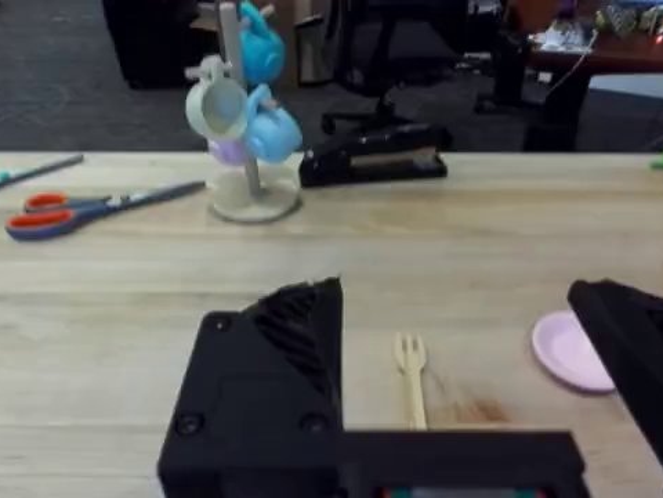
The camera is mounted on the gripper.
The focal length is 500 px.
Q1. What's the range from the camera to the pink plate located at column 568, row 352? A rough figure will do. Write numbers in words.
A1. forty-one centimetres

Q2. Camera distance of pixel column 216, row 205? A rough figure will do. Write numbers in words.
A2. fifty-seven centimetres

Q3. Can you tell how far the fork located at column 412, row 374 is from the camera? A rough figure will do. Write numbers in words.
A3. forty centimetres

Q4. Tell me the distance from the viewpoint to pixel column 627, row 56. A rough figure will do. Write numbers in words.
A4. one hundred thirty centimetres

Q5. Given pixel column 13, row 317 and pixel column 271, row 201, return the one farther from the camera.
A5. pixel column 271, row 201

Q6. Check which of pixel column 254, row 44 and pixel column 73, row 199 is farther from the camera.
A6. pixel column 73, row 199

